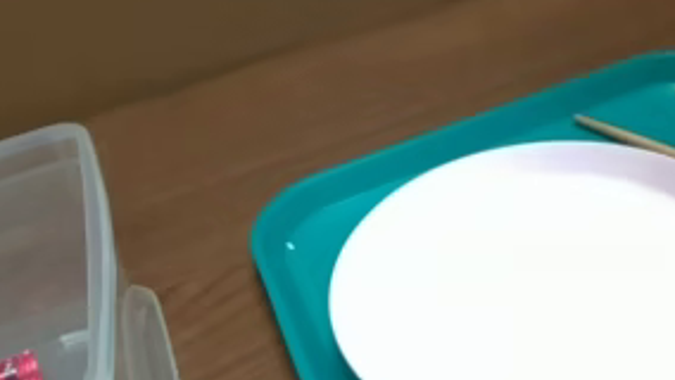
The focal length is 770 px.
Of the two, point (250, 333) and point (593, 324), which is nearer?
point (593, 324)

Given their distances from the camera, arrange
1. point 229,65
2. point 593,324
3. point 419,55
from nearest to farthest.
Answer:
point 593,324
point 419,55
point 229,65

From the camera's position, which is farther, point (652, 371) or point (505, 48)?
point (505, 48)

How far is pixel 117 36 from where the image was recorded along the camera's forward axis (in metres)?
0.580

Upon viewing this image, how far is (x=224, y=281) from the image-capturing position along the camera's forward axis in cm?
39.8

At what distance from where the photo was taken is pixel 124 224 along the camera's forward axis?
463mm

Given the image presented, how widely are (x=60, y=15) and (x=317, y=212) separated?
0.274 meters

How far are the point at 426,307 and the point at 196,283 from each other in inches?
4.91

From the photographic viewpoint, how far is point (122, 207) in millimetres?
479

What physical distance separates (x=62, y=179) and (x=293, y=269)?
118mm

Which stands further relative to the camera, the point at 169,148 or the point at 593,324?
the point at 169,148

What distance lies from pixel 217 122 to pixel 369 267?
23.2cm

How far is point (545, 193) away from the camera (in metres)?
0.387

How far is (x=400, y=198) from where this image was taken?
1.256 feet

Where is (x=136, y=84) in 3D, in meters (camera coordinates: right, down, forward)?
(-0.156, -0.083, 0.603)

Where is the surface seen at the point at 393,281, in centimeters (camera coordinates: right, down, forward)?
(2.6, 4.1, 35.4)

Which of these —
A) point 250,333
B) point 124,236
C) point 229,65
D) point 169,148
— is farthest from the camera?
point 229,65

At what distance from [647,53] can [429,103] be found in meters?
0.150

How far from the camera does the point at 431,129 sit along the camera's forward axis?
47.8 centimetres

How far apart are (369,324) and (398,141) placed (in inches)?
6.74

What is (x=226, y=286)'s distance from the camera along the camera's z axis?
1.292 feet

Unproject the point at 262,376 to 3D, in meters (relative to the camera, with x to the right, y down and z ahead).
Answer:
(-0.032, 0.079, 0.338)

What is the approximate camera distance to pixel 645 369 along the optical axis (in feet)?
0.955
